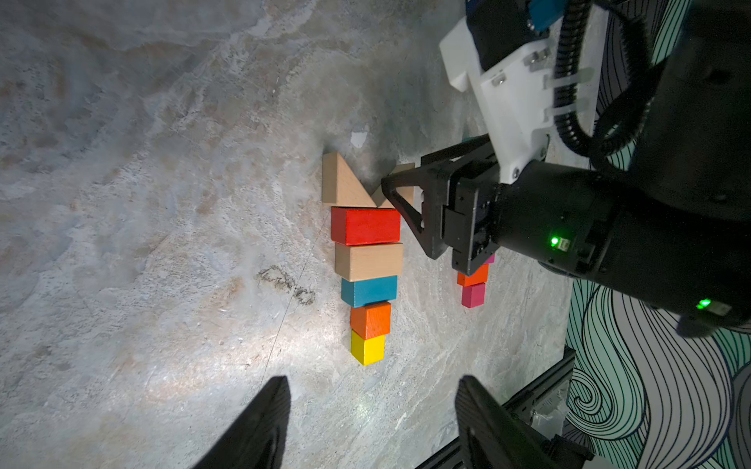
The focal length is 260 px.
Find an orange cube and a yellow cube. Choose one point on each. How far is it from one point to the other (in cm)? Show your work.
Orange cube: at (369, 318), depth ~ 24.6 cm
Yellow cube: at (369, 350), depth ~ 25.5 cm
Offset in the image plane ~ 3.2 cm
Depth offset = 25.5 - 24.6 = 0.9 cm
Straight-line distance = sqrt(offset in the image plane**2 + depth offset**2) = sqrt(3.2**2 + 0.9**2) = 3.3 cm
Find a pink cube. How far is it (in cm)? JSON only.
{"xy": [473, 294], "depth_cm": 35.2}
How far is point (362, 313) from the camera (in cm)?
25.0
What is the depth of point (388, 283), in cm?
25.9
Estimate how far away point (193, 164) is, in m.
0.179
